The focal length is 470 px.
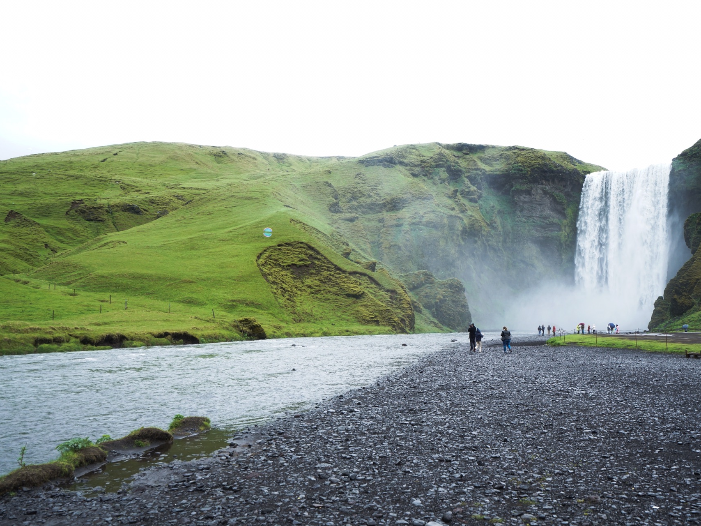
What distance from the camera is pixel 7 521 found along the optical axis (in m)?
9.37

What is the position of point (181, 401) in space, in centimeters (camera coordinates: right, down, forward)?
(-793, 652, 2227)

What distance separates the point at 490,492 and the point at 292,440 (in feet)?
23.0

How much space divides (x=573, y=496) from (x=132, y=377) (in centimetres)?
2703

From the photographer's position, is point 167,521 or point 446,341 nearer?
point 167,521

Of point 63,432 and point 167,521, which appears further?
point 63,432

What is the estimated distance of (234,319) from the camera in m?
74.5

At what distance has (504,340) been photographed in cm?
4822

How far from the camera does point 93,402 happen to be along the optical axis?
852 inches

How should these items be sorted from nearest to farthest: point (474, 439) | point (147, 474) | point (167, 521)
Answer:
point (167, 521)
point (147, 474)
point (474, 439)

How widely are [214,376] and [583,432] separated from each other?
2302cm

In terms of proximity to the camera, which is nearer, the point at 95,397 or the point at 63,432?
the point at 63,432

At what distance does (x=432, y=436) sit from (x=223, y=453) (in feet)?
21.2

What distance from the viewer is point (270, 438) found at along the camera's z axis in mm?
15302

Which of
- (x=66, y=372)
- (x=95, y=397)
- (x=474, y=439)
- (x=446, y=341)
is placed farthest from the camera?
(x=446, y=341)

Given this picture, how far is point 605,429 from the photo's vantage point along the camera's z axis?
14.9 m

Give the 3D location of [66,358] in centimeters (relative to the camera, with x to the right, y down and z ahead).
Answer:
(-2409, 814, 4052)

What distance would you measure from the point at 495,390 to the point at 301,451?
1294cm

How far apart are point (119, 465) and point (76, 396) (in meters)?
12.2

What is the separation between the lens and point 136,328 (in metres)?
58.1

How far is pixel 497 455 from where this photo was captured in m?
12.7

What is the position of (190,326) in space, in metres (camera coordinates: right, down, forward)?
(-21.72, 8.73, 64.26)

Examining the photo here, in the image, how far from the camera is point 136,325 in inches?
2381
